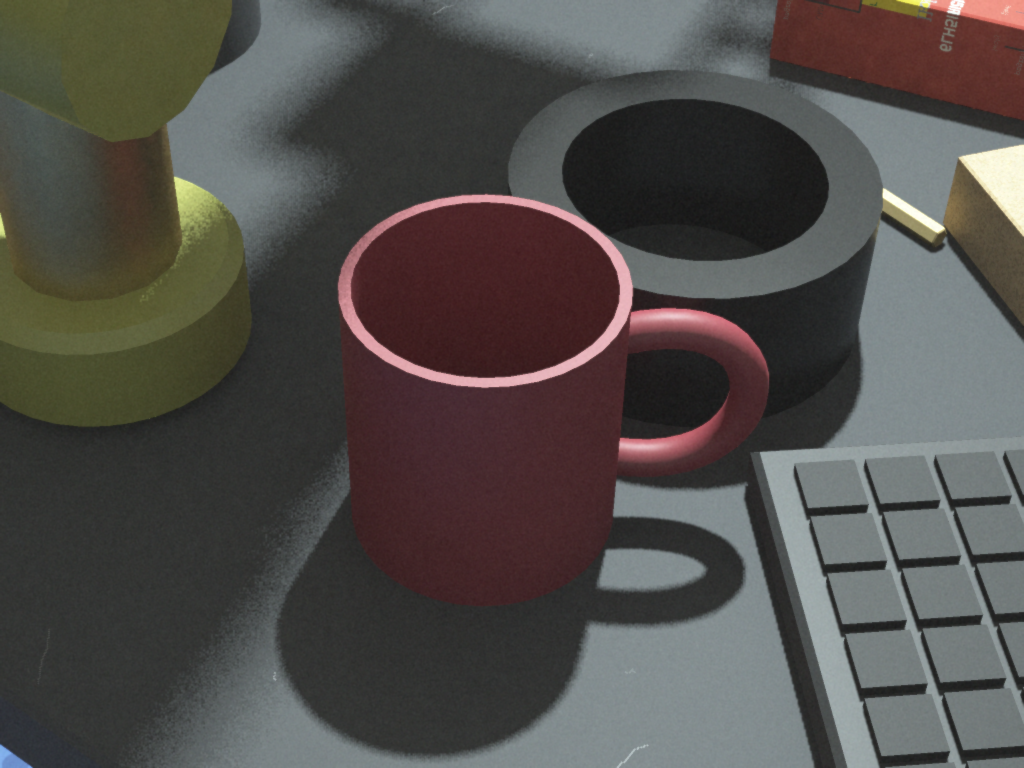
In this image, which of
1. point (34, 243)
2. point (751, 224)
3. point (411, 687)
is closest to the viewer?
point (411, 687)

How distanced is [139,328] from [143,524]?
52 mm

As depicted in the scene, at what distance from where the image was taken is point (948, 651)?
0.426m

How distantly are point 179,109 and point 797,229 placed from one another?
0.193m

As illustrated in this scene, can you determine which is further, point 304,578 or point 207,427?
point 207,427

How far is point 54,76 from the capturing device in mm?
411

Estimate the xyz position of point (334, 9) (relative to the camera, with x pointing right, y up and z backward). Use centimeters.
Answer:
(-6.5, 13.8, -65.6)

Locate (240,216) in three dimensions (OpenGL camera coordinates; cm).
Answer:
(-8.6, 5.3, -56.8)

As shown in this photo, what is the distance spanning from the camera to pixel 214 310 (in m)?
0.490

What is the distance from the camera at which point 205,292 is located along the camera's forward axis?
0.489 meters

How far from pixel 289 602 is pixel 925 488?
0.167 m

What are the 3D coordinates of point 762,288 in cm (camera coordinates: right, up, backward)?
(6.6, 2.5, -47.4)

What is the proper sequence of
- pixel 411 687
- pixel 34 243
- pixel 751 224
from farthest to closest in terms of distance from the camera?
1. pixel 751 224
2. pixel 34 243
3. pixel 411 687

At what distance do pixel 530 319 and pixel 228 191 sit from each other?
0.148 meters

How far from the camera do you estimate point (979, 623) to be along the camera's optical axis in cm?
43.7

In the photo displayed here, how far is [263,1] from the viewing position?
2.163 feet

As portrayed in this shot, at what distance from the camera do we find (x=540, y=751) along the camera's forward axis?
42.4 centimetres

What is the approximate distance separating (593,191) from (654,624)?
0.501 feet

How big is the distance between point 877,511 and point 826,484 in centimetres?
1.5

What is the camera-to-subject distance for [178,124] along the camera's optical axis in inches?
23.73

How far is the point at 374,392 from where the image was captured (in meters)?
0.418

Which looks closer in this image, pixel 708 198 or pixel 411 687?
pixel 411 687

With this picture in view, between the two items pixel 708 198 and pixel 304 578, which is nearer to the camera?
pixel 304 578
